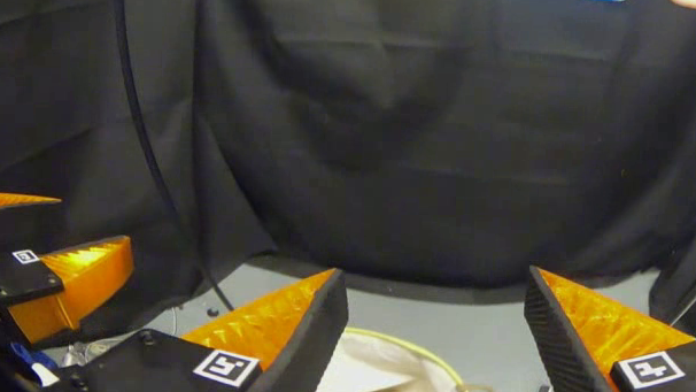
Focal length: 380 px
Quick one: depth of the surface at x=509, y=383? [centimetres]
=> About 84.5 centimetres.
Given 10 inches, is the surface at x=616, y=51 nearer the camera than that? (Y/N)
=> N.
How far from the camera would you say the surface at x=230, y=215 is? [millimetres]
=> About 1212 millimetres.
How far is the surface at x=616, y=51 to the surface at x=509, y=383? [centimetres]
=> About 104.1 centimetres.
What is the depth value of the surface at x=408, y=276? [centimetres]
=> About 114.9 centimetres.
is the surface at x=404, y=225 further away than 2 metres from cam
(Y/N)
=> N.
